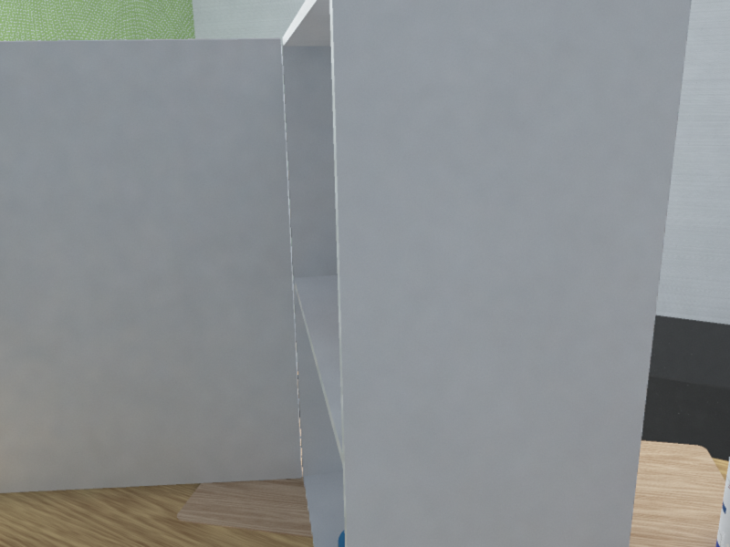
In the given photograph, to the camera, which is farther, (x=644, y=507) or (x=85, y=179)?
(x=644, y=507)

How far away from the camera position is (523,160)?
307 millimetres

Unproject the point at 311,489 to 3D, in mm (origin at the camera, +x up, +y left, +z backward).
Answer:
(-247, 61, -723)

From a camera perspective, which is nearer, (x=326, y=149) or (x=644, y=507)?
(x=326, y=149)

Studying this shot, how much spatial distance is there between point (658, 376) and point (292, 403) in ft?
4.682

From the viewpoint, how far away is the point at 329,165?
2.158 feet

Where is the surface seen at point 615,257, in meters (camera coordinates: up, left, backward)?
(0.008, -0.131, -0.330)

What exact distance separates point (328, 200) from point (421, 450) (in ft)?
1.236

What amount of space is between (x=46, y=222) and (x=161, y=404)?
0.232 meters

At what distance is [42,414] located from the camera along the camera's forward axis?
2.331 feet

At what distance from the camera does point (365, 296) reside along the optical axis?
1.020 feet

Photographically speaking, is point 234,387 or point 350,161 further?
point 234,387

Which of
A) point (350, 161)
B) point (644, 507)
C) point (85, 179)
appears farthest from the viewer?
point (644, 507)

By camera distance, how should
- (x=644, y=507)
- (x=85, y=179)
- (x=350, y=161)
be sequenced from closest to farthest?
(x=350, y=161) < (x=85, y=179) < (x=644, y=507)

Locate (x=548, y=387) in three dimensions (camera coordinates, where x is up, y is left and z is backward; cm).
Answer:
(-6.2, -10.0, -34.4)

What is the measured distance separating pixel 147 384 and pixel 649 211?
0.568m

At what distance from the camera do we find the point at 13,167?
637 mm

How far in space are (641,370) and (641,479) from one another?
470 mm

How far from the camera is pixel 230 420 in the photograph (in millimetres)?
727

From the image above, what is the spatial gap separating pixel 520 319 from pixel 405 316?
6.2 cm

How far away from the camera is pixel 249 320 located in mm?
696

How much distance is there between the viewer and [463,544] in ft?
1.184

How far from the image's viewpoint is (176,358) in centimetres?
70.3
